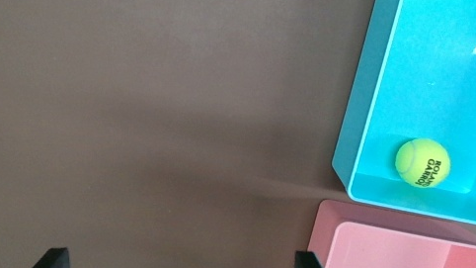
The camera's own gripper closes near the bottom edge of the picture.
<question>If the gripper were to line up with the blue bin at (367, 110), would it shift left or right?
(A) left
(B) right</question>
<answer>B</answer>
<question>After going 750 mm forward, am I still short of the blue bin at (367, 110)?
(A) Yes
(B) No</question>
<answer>B</answer>
